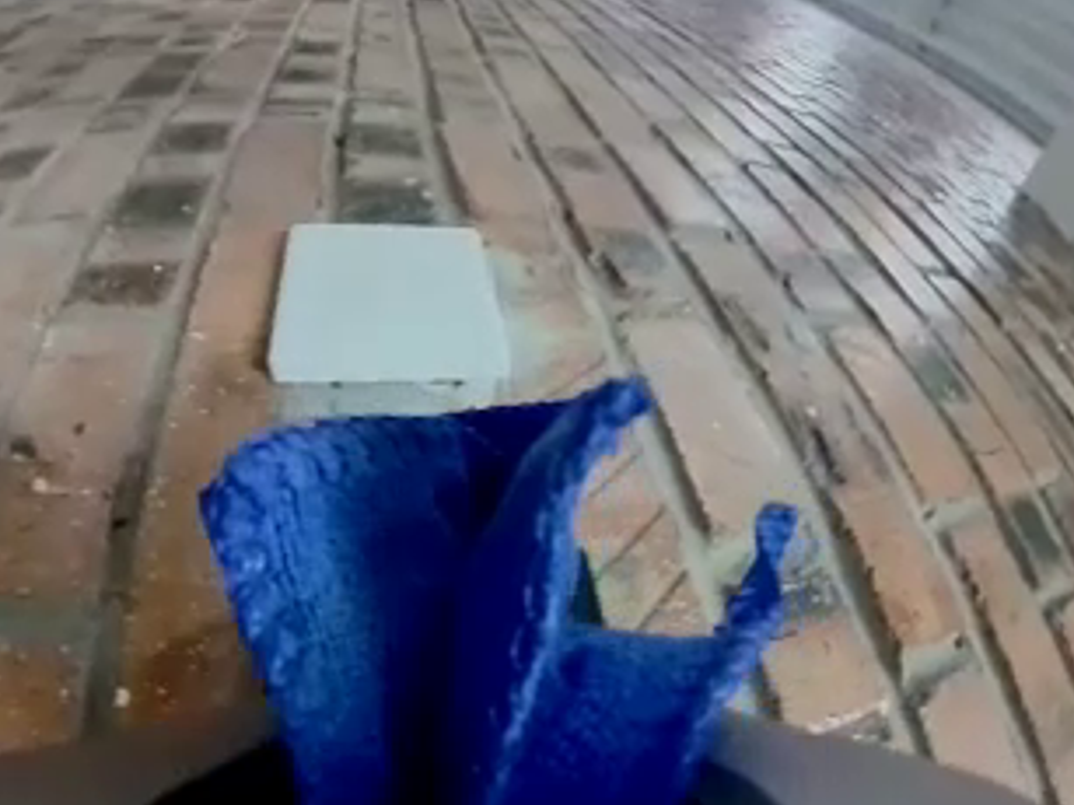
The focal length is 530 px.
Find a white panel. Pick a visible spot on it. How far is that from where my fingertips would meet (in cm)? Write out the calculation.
Where the fingertips would meet: at (456, 665), depth ~ 10.7 cm
White panel: at (393, 309), depth ~ 20.1 cm
Ahead = object depth - fingertip depth = 20.1 - 10.7 = 9.4 cm
Right of the fingertips ~ -3.0 cm
Down from the fingertips ~ -9.5 cm
Total distance = sqrt(ahead**2 + right**2 + down**2) = sqrt(9.4**2 + (-3.0)**2 + (-9.5)**2) = 13.7 cm
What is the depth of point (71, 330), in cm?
18.1
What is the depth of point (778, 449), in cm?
20.0
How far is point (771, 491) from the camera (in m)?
0.19
